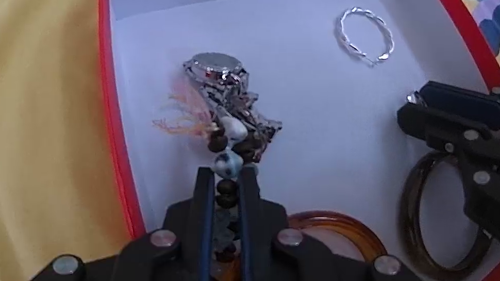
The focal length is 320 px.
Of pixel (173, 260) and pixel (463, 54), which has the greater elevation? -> Pixel (173, 260)
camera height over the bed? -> 0.132 m
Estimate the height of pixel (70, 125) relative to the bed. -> 0.000 m
